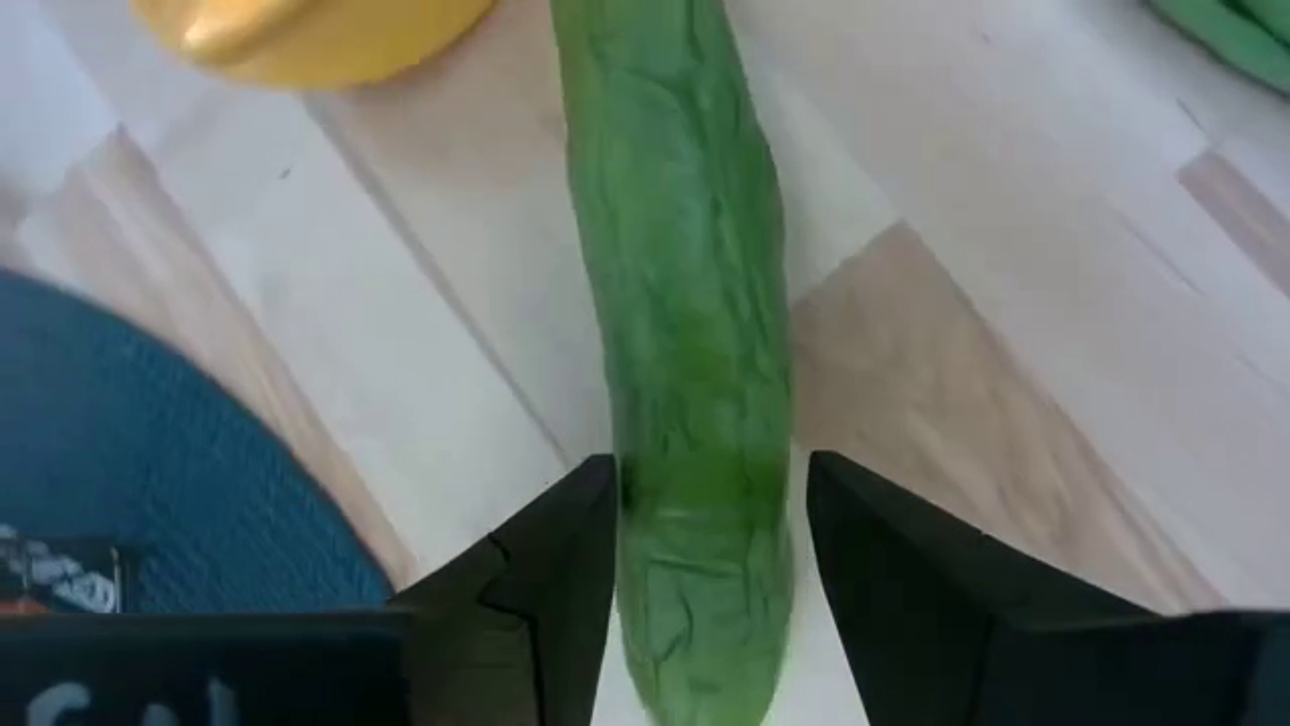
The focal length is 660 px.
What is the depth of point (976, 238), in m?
0.134
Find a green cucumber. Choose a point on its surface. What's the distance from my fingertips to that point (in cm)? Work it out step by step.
Where the fingertips would meet: at (711, 483), depth ~ 11.0 cm
Green cucumber: at (674, 184), depth ~ 10.9 cm
Forward = object depth - fingertip depth = 10.9 - 11.0 = -0.1 cm
Right of the fingertips ~ -0.6 cm
Down from the fingertips ~ -5.0 cm
Distance = sqrt(forward**2 + right**2 + down**2) = sqrt((-0.1)**2 + (-0.6)**2 + (-5.0)**2) = 5.0 cm
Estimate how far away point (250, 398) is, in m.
0.164
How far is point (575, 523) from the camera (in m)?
0.078
